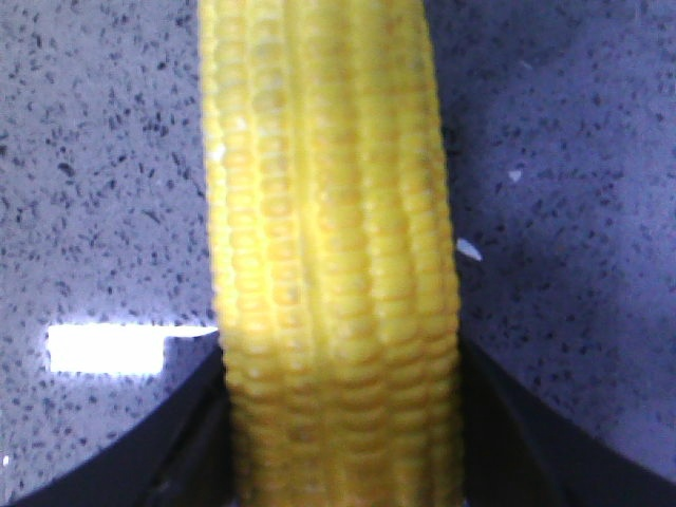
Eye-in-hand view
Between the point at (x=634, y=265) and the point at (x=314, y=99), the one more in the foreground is the point at (x=314, y=99).
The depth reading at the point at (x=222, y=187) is 89mm.
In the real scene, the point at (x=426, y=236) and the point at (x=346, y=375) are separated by 26mm, point to point.
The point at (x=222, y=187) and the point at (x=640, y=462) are 131mm apart.
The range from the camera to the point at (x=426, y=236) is 88mm.
